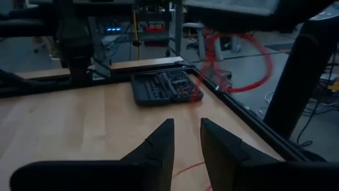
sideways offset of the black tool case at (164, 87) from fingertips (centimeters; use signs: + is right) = -2.7
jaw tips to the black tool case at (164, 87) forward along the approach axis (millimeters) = 368
